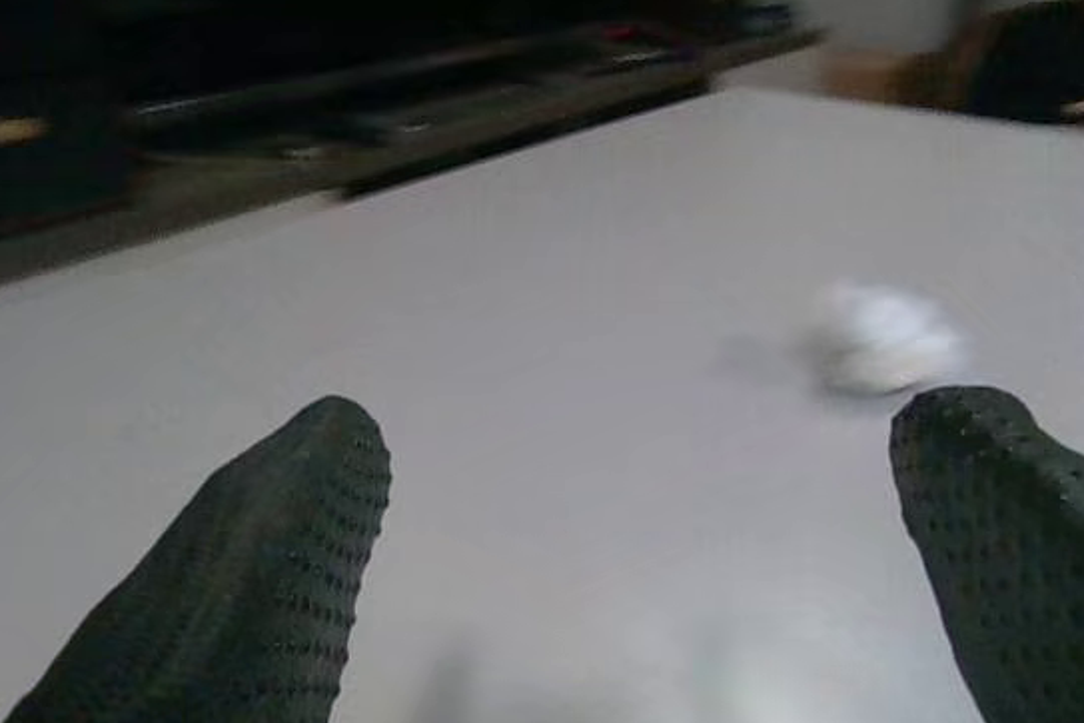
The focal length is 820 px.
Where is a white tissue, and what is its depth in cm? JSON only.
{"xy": [887, 340], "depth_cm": 36.2}
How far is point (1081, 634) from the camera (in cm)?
6.6
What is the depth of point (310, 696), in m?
0.073
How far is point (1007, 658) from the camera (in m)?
0.076
